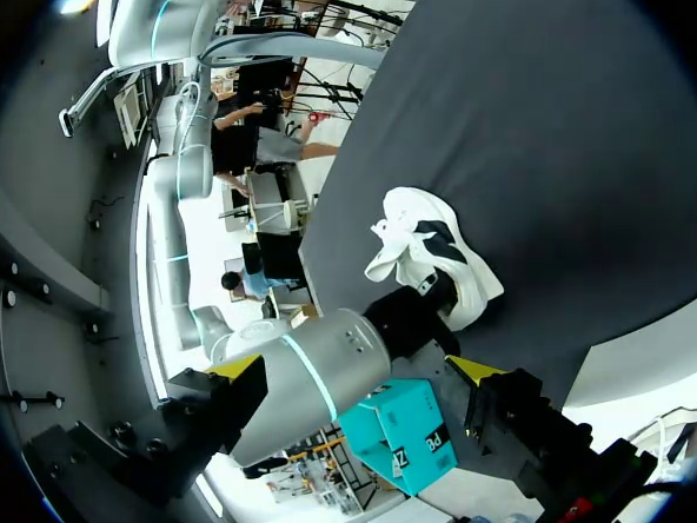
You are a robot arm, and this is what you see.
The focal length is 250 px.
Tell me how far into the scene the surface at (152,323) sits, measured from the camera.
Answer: 250.7 cm
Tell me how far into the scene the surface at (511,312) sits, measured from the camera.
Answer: 32.1 cm
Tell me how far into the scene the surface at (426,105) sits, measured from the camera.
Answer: 37.8 cm
